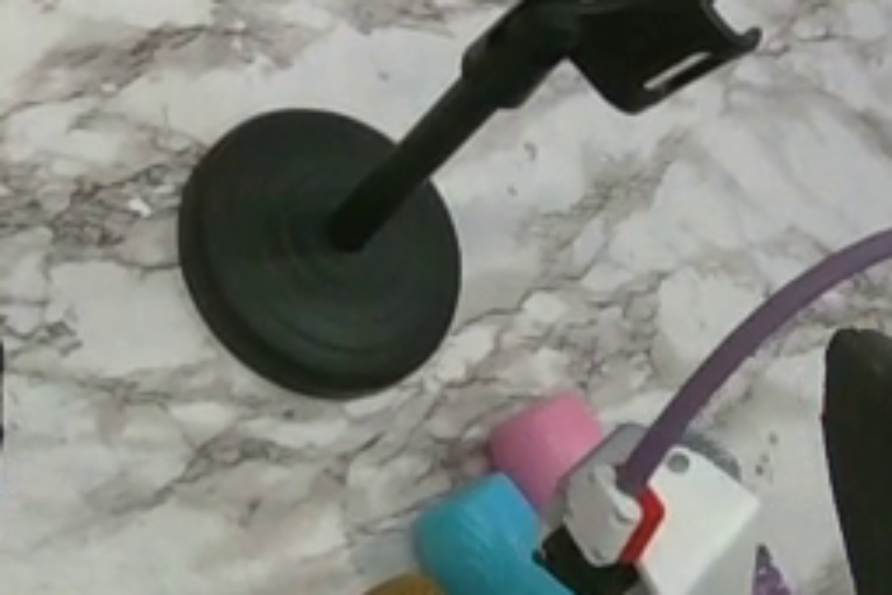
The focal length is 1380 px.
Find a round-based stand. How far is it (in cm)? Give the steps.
Position in the image: (327, 323)
Endpoints: (215, 144), (418, 362)
Span in the image = √((418 − 215)² + (362 − 144)²) = 298 px
Actual span ≈ 10.9 cm
Depth = focal length × actual span / span in the image = 1380 × 10.9 / 298 = 50.5 cm
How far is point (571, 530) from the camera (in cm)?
35.3
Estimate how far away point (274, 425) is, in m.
0.479
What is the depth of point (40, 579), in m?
0.415
